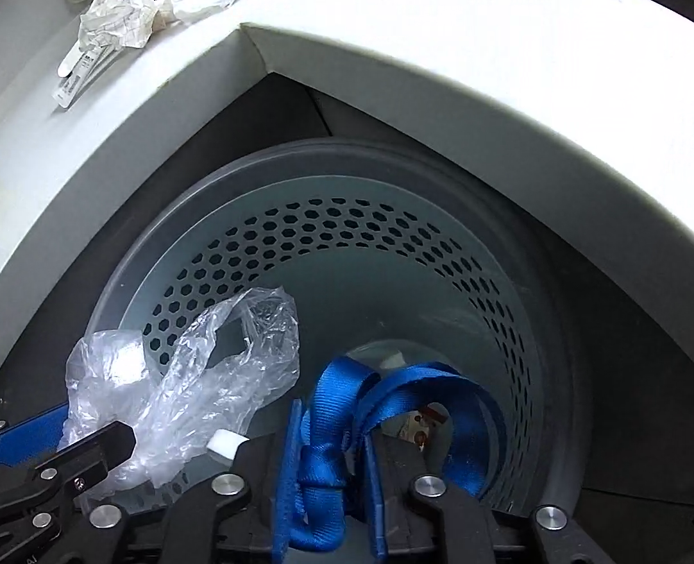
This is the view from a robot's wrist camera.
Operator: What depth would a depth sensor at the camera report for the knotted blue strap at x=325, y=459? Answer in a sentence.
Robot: The distance from the camera to the knotted blue strap at x=325, y=459 is 4.0in.
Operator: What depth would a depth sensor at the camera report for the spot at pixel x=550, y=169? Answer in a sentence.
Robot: The distance from the camera to the spot at pixel x=550, y=169 is 3.5in.
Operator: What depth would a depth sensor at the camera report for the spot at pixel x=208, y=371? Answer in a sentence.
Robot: The distance from the camera to the spot at pixel x=208, y=371 is 6.2in.
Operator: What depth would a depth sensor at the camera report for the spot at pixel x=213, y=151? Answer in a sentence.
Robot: The distance from the camera to the spot at pixel x=213, y=151 is 8.3in.
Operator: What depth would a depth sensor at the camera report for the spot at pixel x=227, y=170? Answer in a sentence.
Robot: The distance from the camera to the spot at pixel x=227, y=170 is 8.2in.
